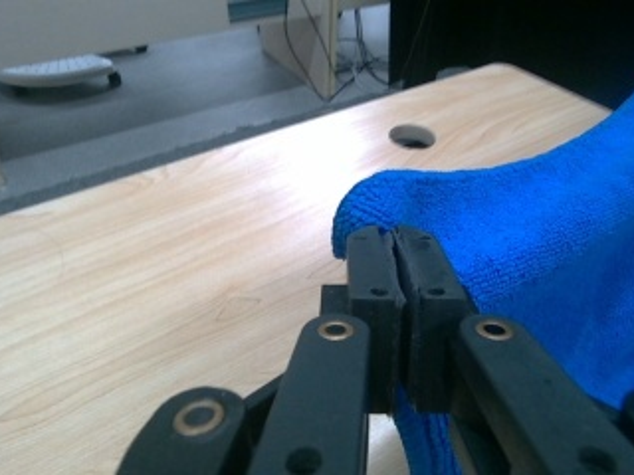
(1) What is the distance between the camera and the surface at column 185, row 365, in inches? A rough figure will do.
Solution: Around 10 inches
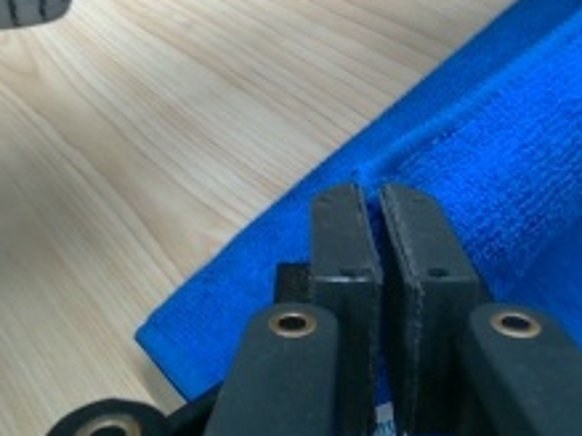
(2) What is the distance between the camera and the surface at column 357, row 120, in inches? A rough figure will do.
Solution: Around 9 inches
